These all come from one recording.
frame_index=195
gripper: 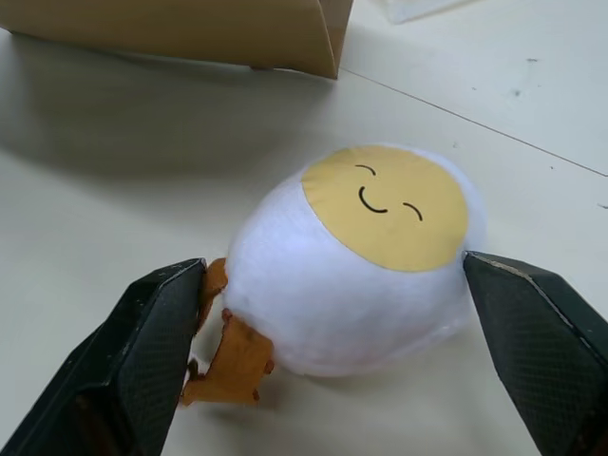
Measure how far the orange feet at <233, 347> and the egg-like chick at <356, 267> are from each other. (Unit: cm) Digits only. 3.6
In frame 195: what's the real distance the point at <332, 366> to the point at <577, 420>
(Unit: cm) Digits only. 4.8
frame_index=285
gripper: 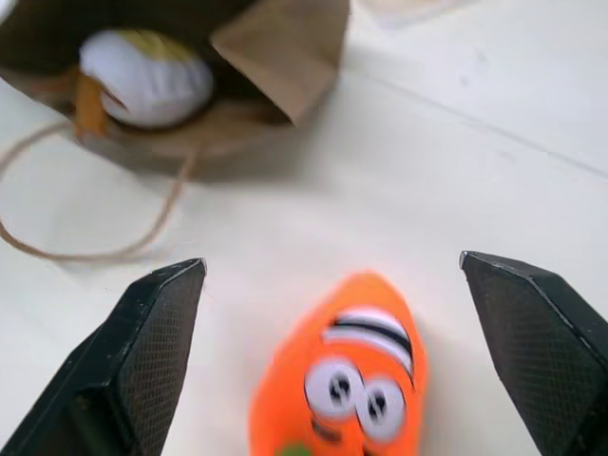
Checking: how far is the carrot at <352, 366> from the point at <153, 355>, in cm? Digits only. 8.5
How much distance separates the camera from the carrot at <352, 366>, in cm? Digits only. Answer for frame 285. 13.5
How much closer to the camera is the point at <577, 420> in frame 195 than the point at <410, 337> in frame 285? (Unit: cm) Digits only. 9.3
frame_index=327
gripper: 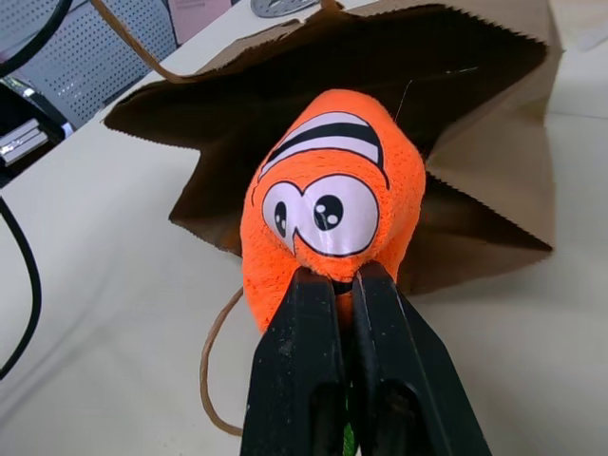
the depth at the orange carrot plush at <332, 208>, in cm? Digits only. 8.7
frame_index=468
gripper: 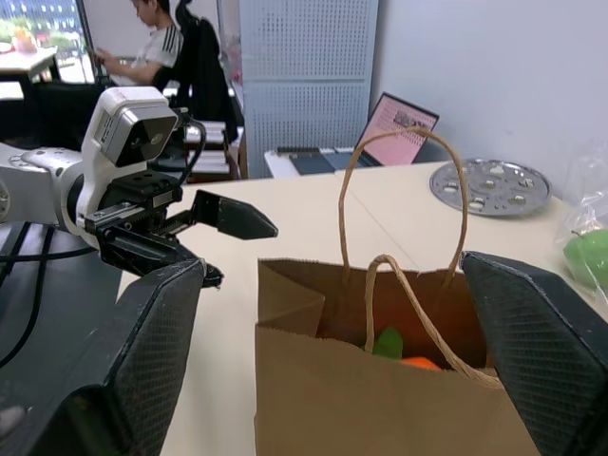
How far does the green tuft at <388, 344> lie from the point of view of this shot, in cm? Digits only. 29.7
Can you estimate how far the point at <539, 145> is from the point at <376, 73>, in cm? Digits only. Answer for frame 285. 14.0
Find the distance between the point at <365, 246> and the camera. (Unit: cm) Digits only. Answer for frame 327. 8.4
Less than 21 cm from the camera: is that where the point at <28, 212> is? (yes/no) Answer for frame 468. No
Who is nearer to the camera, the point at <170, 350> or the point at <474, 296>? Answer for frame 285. point at <170, 350>
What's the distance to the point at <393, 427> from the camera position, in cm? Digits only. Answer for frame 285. 12.7
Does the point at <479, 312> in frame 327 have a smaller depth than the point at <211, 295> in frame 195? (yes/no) No
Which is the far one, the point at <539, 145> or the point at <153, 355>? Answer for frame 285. point at <539, 145>
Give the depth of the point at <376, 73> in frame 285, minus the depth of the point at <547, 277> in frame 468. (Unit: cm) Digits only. 24.3
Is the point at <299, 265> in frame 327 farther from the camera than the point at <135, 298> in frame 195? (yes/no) Yes
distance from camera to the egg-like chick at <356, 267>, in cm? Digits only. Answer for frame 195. 9.4
